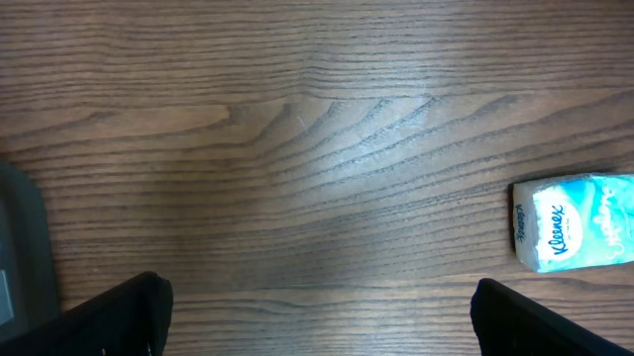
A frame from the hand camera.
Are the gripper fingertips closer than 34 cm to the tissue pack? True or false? True
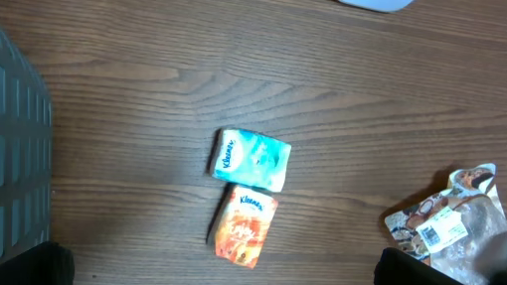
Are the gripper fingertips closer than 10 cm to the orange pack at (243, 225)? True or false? False
